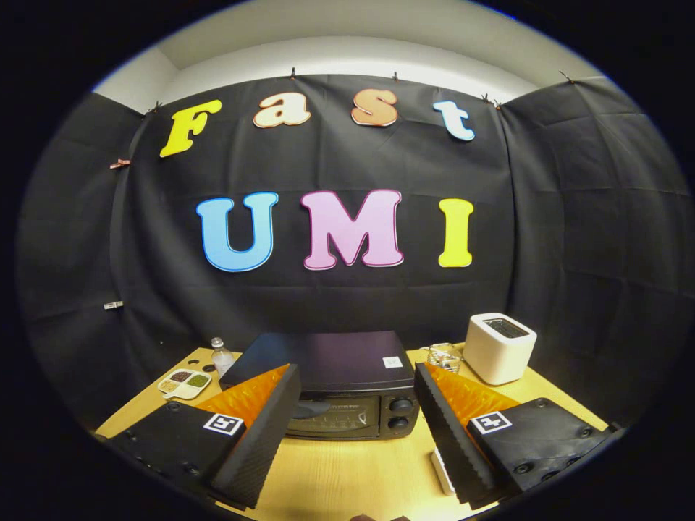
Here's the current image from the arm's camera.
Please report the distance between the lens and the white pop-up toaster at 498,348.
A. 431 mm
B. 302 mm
A
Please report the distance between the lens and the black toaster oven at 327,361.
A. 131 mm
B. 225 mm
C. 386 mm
C
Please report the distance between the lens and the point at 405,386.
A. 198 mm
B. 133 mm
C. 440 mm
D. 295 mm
D
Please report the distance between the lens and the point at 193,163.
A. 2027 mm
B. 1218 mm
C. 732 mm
C
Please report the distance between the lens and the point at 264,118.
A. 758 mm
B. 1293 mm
A
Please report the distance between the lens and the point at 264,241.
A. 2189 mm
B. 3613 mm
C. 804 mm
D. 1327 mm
C
